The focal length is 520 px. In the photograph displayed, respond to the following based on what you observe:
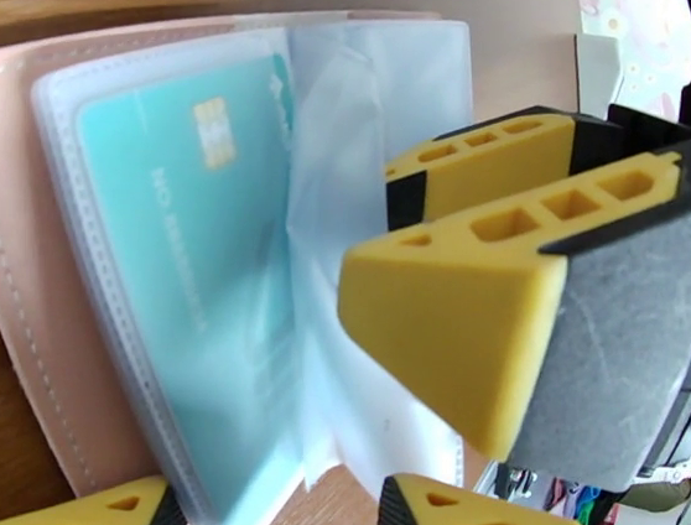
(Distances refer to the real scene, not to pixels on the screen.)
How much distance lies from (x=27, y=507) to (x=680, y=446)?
0.13 meters

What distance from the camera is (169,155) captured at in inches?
3.00

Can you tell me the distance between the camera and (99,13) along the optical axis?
0.07 meters

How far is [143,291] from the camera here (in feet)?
0.24

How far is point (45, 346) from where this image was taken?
0.07 m

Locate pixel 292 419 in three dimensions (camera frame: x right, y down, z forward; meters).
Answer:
(-0.011, 0.035, 0.113)

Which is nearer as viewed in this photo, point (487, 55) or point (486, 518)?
point (486, 518)

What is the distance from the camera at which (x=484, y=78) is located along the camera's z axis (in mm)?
216

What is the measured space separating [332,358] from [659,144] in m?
0.10

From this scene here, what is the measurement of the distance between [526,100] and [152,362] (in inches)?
10.51

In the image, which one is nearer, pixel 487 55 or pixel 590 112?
pixel 487 55

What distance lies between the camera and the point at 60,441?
0.07m

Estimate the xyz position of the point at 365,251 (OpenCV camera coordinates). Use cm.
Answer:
(0.3, -0.2, 8.4)

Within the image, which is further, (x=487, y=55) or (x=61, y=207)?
(x=487, y=55)

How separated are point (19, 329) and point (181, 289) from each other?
27mm

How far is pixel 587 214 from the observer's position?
0.235 ft

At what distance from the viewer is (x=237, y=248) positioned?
9.2 centimetres

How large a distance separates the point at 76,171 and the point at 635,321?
3.19 inches

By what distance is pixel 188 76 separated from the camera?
7.8cm

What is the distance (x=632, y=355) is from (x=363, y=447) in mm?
69

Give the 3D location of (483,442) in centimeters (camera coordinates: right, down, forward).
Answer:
(2.1, 2.7, 7.3)

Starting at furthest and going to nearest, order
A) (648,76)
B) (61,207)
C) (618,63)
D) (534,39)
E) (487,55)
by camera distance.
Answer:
1. (648,76)
2. (618,63)
3. (534,39)
4. (487,55)
5. (61,207)

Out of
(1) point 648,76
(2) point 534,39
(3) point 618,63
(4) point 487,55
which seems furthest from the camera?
(1) point 648,76
